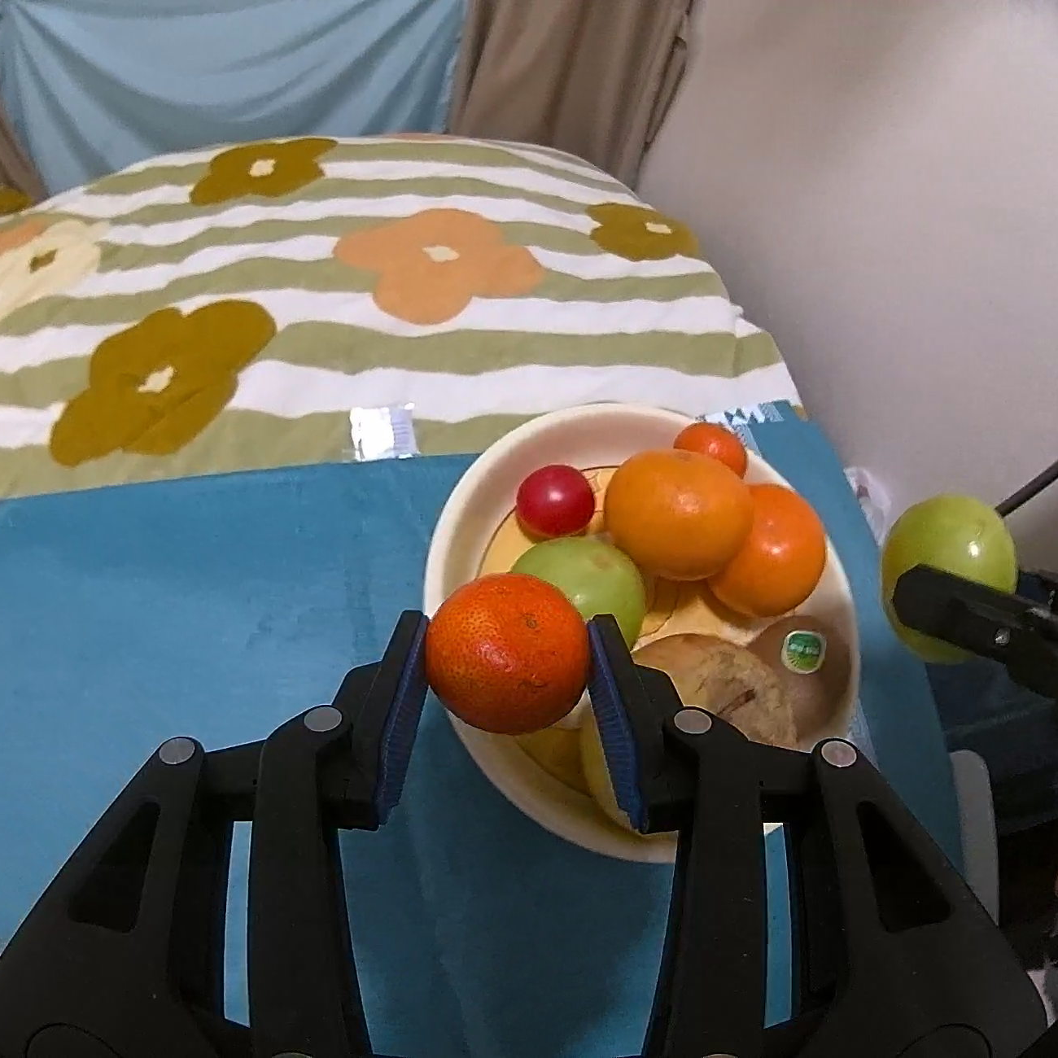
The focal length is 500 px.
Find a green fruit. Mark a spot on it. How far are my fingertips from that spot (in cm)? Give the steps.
Where the fingertips would meet: pixel (509, 629), depth ≈ 13.1 cm
Green fruit: pixel (601, 582), depth ≈ 16.3 cm
Ahead = object depth - fingertip depth = 16.3 - 13.1 = 3.2 cm
Right of the fingertips ≈ 3.0 cm
Down from the fingertips ≈ -0.7 cm
Straight-line distance = sqrt(ahead^2 + right^2 + down^2) = sqrt(3.2^2 + 3.0^2 + (-0.7)^2) = 4.4 cm
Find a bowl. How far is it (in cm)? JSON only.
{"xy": [478, 538], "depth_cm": 20.2}
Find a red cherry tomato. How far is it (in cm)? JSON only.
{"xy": [555, 497], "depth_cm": 20.4}
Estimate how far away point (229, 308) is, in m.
0.512
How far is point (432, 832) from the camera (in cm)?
15.2
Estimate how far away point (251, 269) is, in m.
0.556
